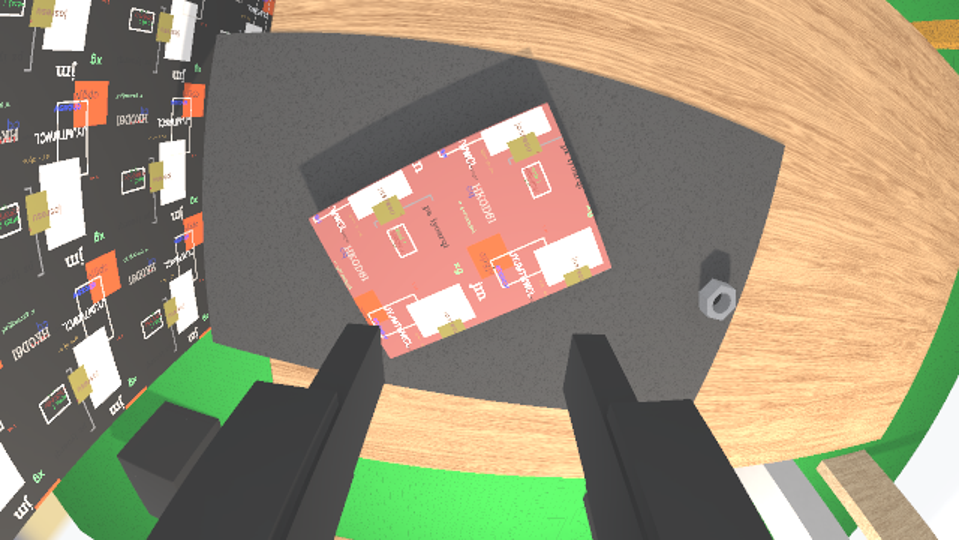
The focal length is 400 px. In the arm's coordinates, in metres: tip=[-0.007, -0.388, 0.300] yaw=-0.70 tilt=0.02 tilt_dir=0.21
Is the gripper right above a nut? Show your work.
Nut: pixel (721, 305)
Spot straight below the gripper: (477, 205)
Offset right in the image ≈ 0.280 m
Offset up in the image ≈ -0.098 m
Image right, in the arm's axes = (cos(yaw), sin(yaw)) = (cos(-0.70), sin(-0.70)) = (0.765, -0.644)
Image up, in the arm's axes = (-sin(yaw), cos(yaw)) = (0.644, 0.765)
Move = offset right * image right + offset up * image up = 0.280 * (0.765, -0.644) + (-0.098) * (0.644, 0.765) = (0.151, -0.255) m
New position = tip + move = (-0.007, -0.388) + (0.151, -0.255) = (0.144, -0.643) m
Distance to move = sqrt(0.151^2 + (-0.255)^2) = 0.296 m
Lined up (within 0.02 m)? 0.296 >= 0.02, so no
